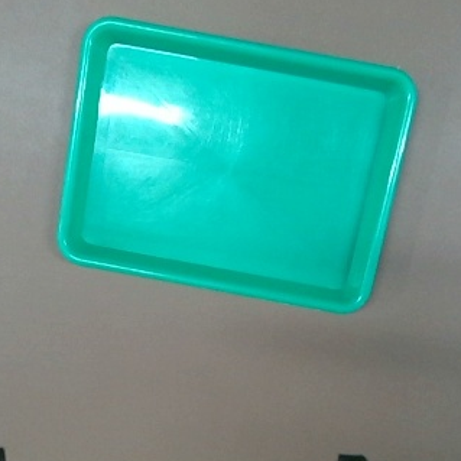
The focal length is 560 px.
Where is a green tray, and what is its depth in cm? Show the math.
Pixel: (233, 164)
Edges: (71, 137), (392, 194)
Apparent span = √((392 − 71)² + (194 − 137)²) = 326 px
Physical span ≈ 33.5 cm
Distance from the camera = focal length × physical span / apparent span = 560 × 33.5 / 326 = 57.5 cm
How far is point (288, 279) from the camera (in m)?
0.617
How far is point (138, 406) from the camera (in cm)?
65.2
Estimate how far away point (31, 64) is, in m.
0.583
